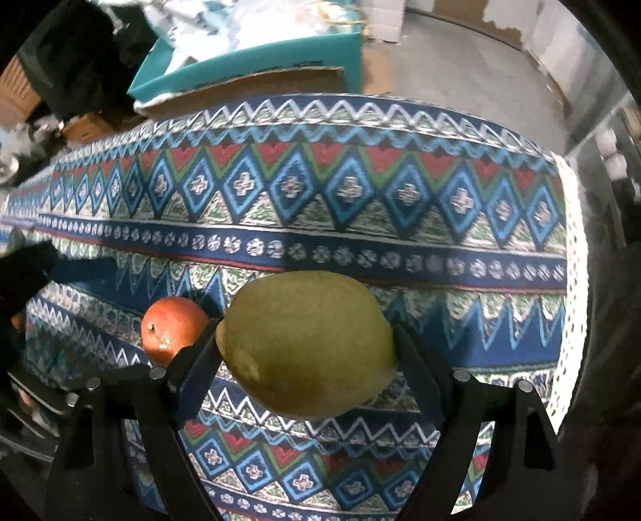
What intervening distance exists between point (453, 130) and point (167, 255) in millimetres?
225

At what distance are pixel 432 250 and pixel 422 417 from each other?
105mm

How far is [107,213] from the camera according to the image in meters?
0.179

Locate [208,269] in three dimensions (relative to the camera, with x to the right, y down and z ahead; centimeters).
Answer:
(-7.0, 0.7, 16.1)

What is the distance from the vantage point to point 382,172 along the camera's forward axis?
143 millimetres

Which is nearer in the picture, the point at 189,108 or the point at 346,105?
the point at 346,105

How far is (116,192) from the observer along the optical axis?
0.576 feet

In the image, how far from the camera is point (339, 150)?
0.145 meters

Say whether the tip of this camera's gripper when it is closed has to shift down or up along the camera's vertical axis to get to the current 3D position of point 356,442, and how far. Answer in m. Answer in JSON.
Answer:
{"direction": "down", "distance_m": 0.081}

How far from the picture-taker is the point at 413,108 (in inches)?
5.34

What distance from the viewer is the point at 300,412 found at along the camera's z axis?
0.093 metres

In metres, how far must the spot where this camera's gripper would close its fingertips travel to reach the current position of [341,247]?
0.051

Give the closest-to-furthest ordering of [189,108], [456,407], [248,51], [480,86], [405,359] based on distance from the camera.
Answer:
[456,407], [405,359], [248,51], [189,108], [480,86]

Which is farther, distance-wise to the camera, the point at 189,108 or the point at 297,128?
the point at 189,108

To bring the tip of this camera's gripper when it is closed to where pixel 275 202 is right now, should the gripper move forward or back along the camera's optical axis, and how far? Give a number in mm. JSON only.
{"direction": "forward", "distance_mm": 25}

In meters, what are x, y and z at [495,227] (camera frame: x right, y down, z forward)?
(0.122, -0.021, 0.128)

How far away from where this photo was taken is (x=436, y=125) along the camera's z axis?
0.435 feet

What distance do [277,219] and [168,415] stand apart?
0.125 m

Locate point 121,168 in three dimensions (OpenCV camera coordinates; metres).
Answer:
(-0.177, -0.085, 0.171)

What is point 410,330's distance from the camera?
101mm

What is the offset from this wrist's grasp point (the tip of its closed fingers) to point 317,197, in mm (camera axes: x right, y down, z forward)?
(4, -74, 21)

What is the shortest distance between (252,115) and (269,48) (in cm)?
16.6

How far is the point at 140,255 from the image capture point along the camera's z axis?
0.170 metres

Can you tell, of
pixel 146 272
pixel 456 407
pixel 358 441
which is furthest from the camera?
pixel 146 272

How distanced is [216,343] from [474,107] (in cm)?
90.8

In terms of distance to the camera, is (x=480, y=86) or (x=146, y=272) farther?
(x=480, y=86)

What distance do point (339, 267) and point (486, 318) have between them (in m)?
0.101
